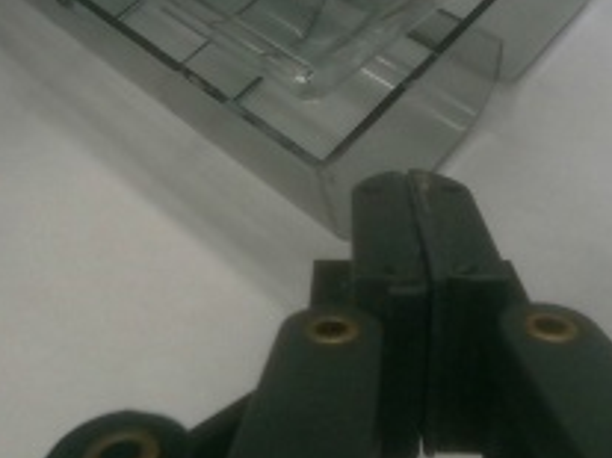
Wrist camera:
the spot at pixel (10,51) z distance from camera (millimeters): 214
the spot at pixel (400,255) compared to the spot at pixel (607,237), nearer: spot at pixel (400,255)
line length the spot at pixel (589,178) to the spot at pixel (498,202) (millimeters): 24
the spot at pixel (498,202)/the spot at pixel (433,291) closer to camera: spot at pixel (433,291)
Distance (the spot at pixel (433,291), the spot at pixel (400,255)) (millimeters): 7
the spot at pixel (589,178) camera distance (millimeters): 158
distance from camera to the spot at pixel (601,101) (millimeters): 167
